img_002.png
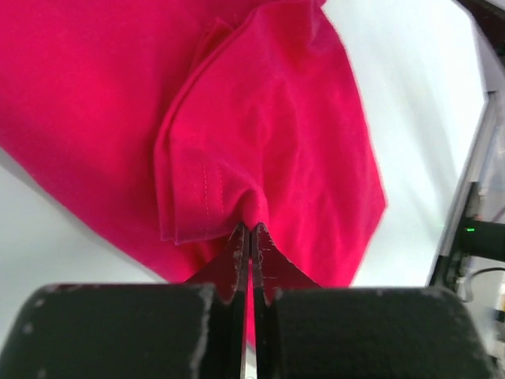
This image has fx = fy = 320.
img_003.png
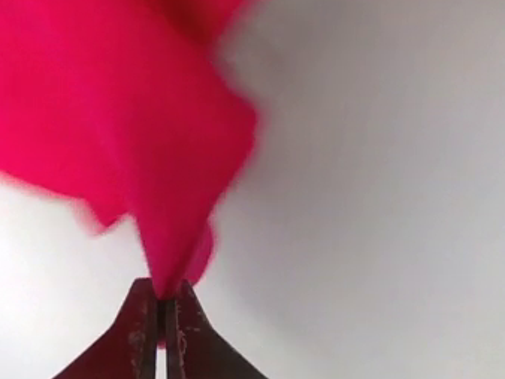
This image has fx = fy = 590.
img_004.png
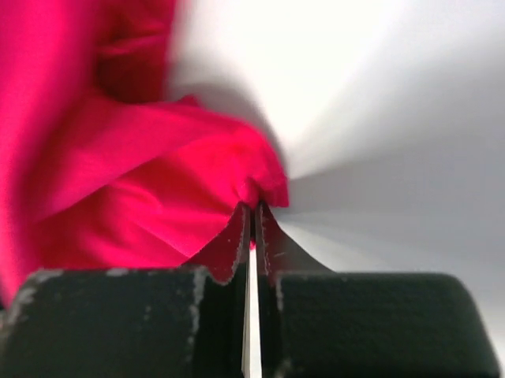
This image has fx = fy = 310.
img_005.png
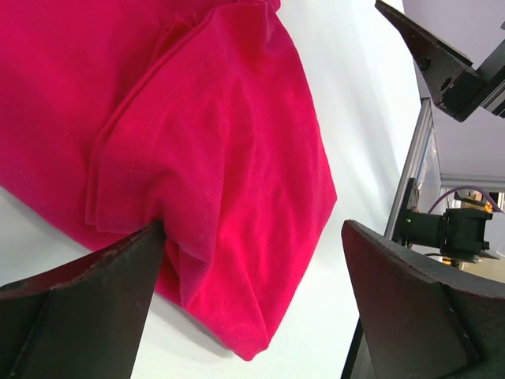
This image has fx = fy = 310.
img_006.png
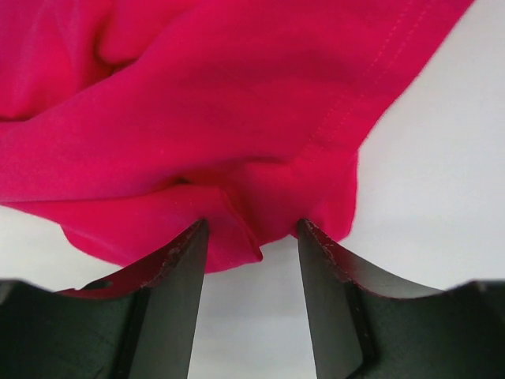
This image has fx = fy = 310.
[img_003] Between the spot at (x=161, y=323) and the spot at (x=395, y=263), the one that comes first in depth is the spot at (x=161, y=323).
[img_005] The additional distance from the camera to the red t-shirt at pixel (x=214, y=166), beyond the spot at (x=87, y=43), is 0.039 m.
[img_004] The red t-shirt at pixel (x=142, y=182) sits 0.162 m from the camera.
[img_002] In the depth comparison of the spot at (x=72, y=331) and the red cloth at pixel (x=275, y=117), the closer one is the spot at (x=72, y=331).
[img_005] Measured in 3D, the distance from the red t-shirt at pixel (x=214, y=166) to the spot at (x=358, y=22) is 0.329 m.
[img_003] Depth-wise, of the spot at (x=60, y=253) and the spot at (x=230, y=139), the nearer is the spot at (x=230, y=139).
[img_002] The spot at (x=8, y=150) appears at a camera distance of 0.123 m.
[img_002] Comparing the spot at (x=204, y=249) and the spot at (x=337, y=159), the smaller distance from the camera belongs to the spot at (x=204, y=249).
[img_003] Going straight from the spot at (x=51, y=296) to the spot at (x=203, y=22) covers 0.140 m.
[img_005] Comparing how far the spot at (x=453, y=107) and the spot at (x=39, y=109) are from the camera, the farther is the spot at (x=453, y=107).
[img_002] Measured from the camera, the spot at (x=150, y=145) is 0.155 m away.
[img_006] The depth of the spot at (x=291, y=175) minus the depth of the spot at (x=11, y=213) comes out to -0.085 m.
